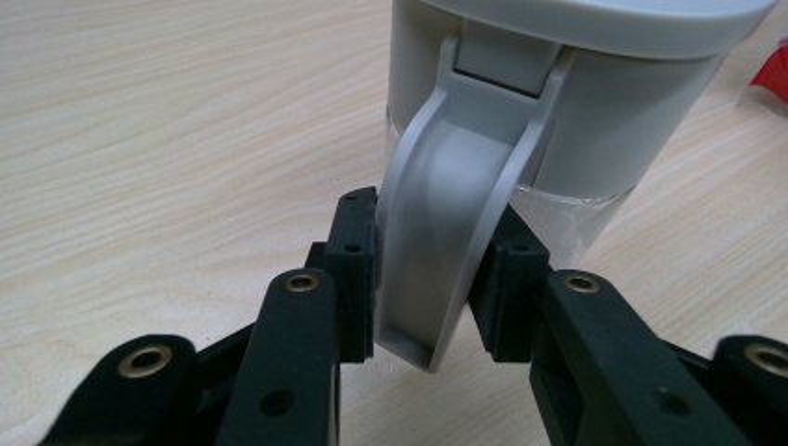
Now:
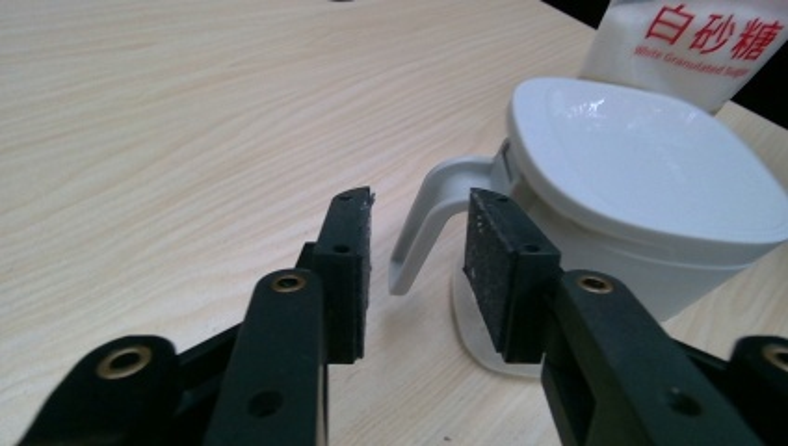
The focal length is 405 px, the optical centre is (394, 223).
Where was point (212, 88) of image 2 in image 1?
[334, 28]
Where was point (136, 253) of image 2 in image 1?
[246, 184]
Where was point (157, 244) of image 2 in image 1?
[267, 176]
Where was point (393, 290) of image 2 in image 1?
hidden
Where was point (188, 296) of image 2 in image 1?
[294, 233]
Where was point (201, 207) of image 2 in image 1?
[315, 142]
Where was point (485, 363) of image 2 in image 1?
hidden
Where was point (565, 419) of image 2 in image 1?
on the gripper
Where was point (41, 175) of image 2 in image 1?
[169, 104]
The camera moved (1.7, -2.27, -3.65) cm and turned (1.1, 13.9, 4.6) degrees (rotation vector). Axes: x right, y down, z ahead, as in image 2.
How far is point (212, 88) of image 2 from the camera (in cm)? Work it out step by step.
In image 1: (334, 28)
Lens distortion: small
Without the rotation = (334, 28) rotated by (-1.1, -13.9, -4.6) degrees = (212, 33)
Shift in y = 33 − 88 = -55 px
Pixels from centre = 33 − 223 = -190 px
Depth = (focal length × move down − pixels from centre × move ahead) ÷ shift = (405 × (-2.27) − (-190) × (-3.65)) ÷ (-55) = (-919.35 − 693.5) ÷ (-55) = -1612.85 ÷ (-55) = 29.3 cm
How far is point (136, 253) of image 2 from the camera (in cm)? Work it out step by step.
In image 1: (246, 184)
Lens distortion: small
Without the rotation = (246, 184) rotated by (-1.1, -13.9, -4.6) degrees = (119, 205)
Shift in y = 205 − 253 = -48 px
Pixels from centre = 205 − 223 = -18 px
Depth = (focal length × move down − pixels from centre × move ahead) ÷ shift = (405 × (-2.27) − (-18) × (-3.65)) ÷ (-48) = (-919.35 − 65.7) ÷ (-48) = -985.05 ÷ (-48) = 20.5 cm
